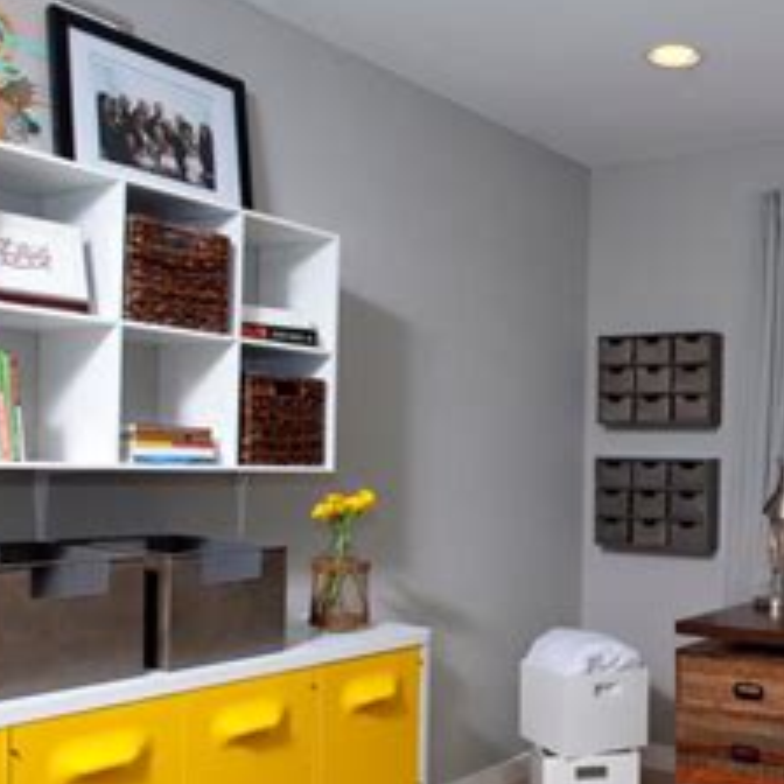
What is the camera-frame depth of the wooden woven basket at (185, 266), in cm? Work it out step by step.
Edges: (178, 224), (178, 328)
Actual size across the line of sight ≈ 22.3 cm
Size in the image = 328 - 224 = 104 px
Focal length ≈ 1090 px
Depth = focal length * actual size / size in the image = 1090 * 22.3 / 104 = 233.7 cm
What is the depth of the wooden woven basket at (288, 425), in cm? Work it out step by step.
Edges: (282, 375), (282, 467)
Actual size across the line of sight ≈ 22.0 cm
Size in the image = 467 - 375 = 92 px
Depth = focal length * actual size / size in the image = 1090 * 22.0 / 92 = 260.7 cm
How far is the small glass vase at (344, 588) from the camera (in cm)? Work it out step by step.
Edges: (340, 555), (340, 632)
Actual size across the line of sight ≈ 20.1 cm
Size in the image = 632 - 555 = 77 px
Depth = focal length * actual size / size in the image = 1090 * 20.1 / 77 = 284.5 cm
